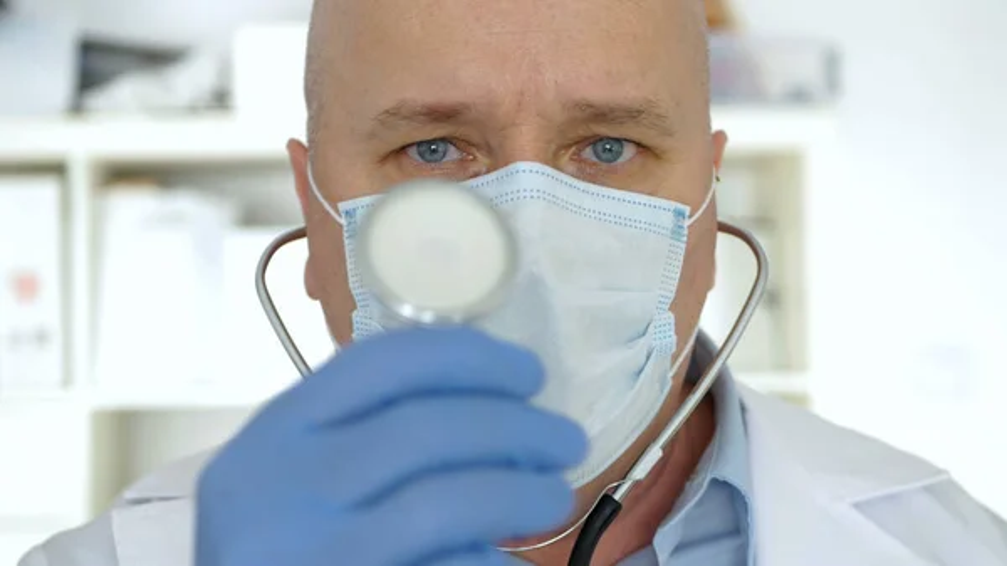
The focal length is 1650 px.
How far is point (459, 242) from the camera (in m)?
0.467
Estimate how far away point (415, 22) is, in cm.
63.7
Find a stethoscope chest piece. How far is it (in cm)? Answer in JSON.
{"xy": [435, 252], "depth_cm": 46.4}
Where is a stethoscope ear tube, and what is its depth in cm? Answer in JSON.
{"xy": [271, 303], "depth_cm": 66.9}
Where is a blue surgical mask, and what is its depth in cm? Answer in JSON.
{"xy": [578, 298], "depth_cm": 58.2}
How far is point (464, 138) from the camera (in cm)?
64.0
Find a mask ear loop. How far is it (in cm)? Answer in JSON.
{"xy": [323, 199], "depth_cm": 66.0}
